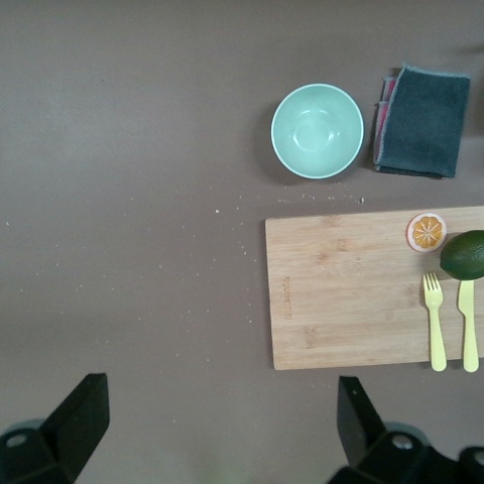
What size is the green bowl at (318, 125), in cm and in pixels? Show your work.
Actual size ≈ 12.1 cm
Edges: (317, 84), (317, 177)
Apparent size = 177 - 84 = 93 px
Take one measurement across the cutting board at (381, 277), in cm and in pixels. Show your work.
Actual size ≈ 23.6 cm
Edges: (378, 212), (387, 363)
Apparent size = √((387 - 378)² + (363 - 212)²) = 151 px
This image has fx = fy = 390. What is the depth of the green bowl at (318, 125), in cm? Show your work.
Depth = focal length · actual size / apparent size = 390 · 12.1 / 93 = 50.7 cm
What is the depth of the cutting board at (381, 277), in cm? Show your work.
Depth = focal length · actual size / apparent size = 390 · 23.6 / 151 = 61.0 cm
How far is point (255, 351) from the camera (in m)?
0.62
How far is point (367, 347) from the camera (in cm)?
60.0
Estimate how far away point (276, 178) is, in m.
0.57
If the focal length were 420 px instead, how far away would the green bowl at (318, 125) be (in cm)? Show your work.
Depth = focal length · actual size / apparent size = 420 · 12.1 / 93 = 54.6 cm
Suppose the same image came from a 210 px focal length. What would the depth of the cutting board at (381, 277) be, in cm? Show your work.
Depth = focal length · actual size / apparent size = 210 · 23.6 / 151 = 32.8 cm
